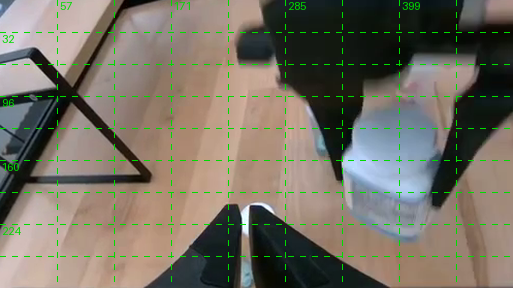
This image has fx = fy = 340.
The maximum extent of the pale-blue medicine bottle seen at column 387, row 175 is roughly 3.1 in.
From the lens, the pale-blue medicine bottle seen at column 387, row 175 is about 6.7 in away.
